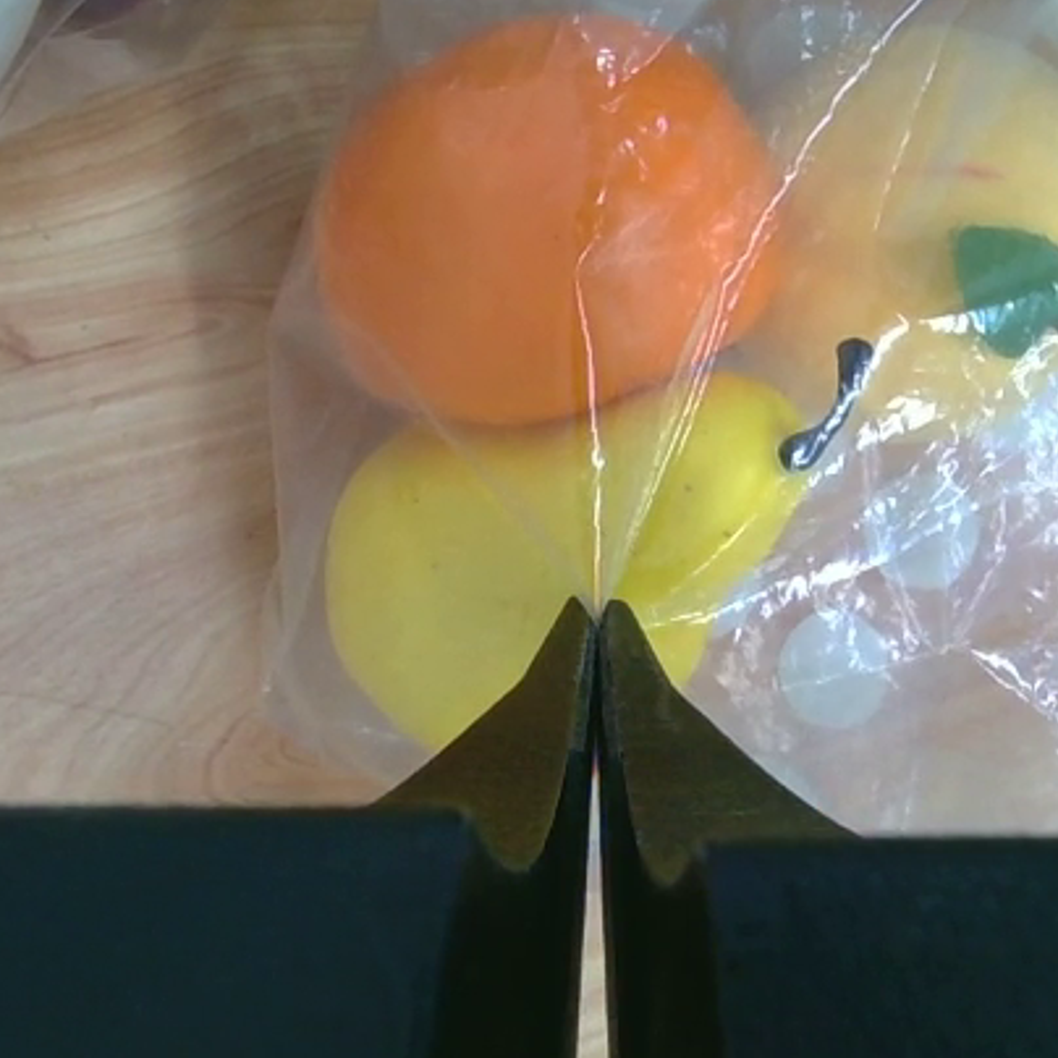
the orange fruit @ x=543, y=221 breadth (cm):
7.3
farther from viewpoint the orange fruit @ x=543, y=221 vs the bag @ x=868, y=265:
bag
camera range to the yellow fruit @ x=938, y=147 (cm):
18.8
